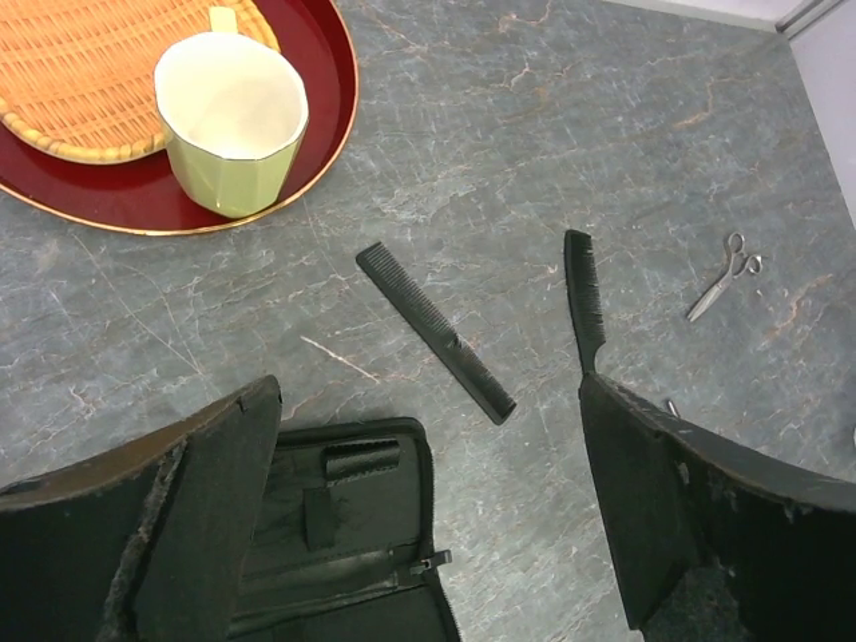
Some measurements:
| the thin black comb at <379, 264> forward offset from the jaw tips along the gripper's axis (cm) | 23.4 |
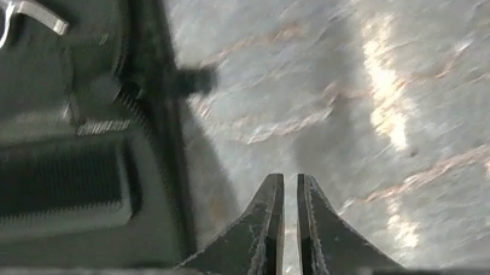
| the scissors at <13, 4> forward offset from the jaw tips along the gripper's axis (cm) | 5.1 |
